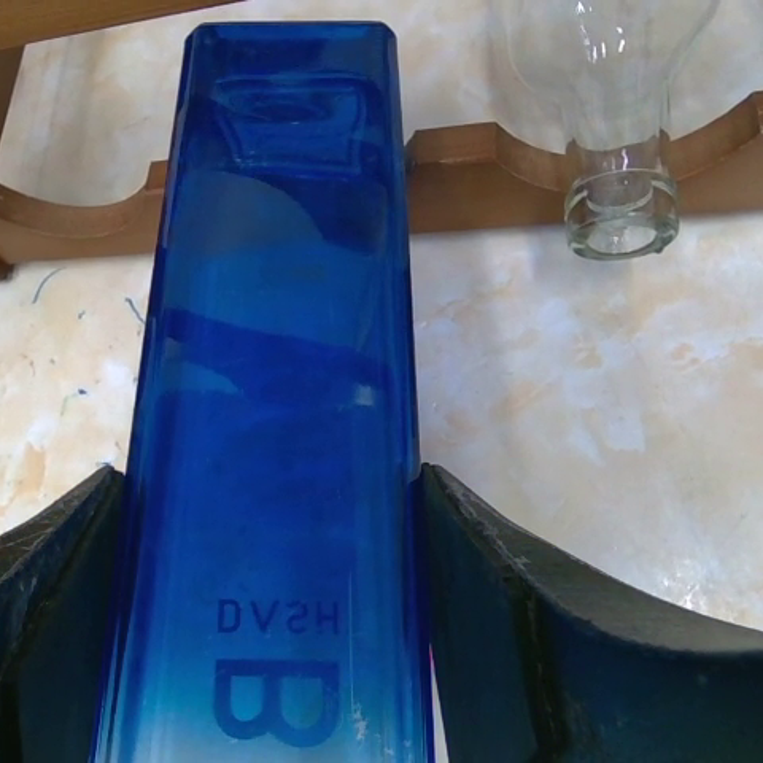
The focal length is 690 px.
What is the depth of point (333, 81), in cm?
18.0
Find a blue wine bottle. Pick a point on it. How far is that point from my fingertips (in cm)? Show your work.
Where the fingertips would meet: pixel (274, 481), depth: about 14.9 cm
Blue wine bottle: pixel (266, 647), depth: about 11.7 cm
Forward = object depth - fingertip depth = 11.7 - 14.9 = -3.2 cm
Right of the fingertips: about -0.1 cm
Down from the fingertips: about 2.4 cm
Straight-line distance = sqrt(forward^2 + right^2 + down^2) = sqrt((-3.2)^2 + (-0.1)^2 + 2.4^2) = 4.0 cm
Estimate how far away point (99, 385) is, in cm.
28.3
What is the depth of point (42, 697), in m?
0.085
